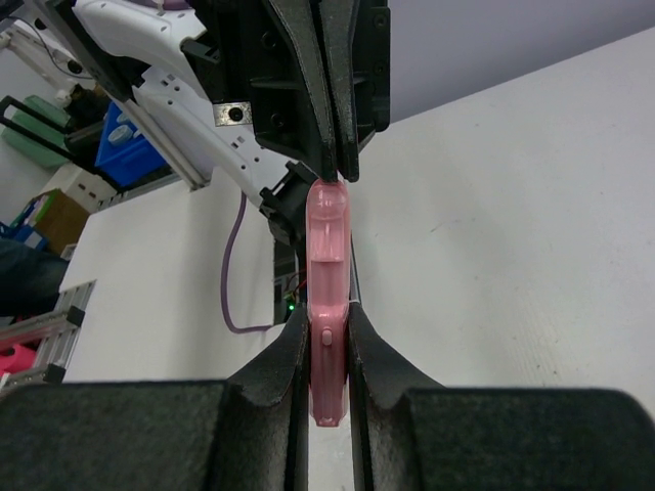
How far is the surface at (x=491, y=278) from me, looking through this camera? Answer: From the viewpoint of this photo, the surface at (x=491, y=278) is 481 mm away.
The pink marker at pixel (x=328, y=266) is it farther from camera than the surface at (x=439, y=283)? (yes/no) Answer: No
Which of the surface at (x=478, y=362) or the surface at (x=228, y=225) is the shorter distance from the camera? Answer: Between the surface at (x=478, y=362) and the surface at (x=228, y=225), the one that comes first in depth is the surface at (x=478, y=362).
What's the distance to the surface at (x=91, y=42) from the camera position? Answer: From where the picture was taken, the surface at (x=91, y=42) is about 412 mm away.
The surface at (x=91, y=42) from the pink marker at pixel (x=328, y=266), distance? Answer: The distance separating the surface at (x=91, y=42) and the pink marker at pixel (x=328, y=266) is roughly 441 mm.
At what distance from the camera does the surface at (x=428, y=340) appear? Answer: The depth of the surface at (x=428, y=340) is 467 mm.
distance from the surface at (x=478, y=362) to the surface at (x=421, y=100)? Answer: A straight line from the surface at (x=478, y=362) to the surface at (x=421, y=100) would be 502 mm long.
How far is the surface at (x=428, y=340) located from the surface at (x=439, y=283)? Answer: Measured point to point, the surface at (x=428, y=340) and the surface at (x=439, y=283) are 76 mm apart.
